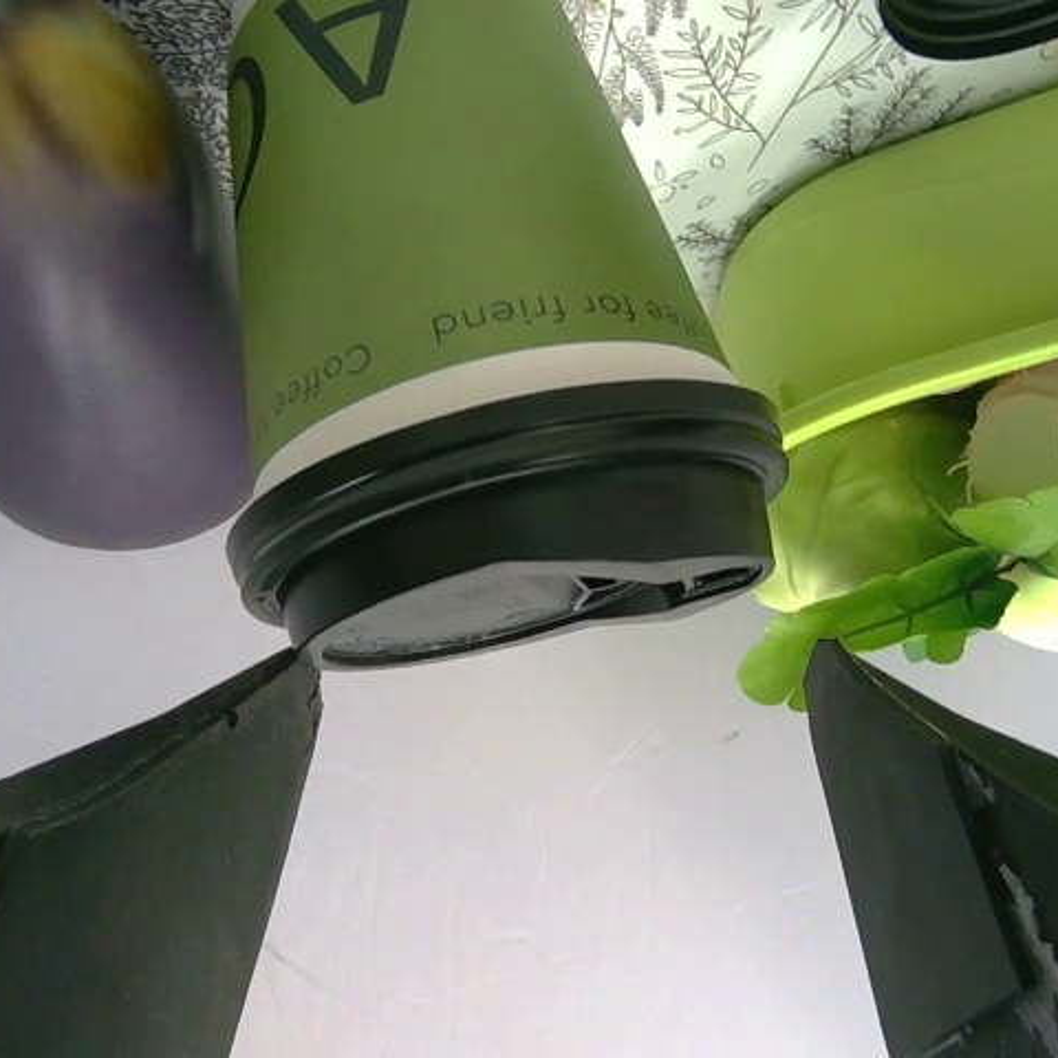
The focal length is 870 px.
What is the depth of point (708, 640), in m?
0.48
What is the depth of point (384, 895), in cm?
39.5
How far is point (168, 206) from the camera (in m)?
0.15
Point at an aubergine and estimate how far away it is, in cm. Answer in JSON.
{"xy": [58, 219], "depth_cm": 13.9}
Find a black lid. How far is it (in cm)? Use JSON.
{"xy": [505, 523], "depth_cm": 10.3}
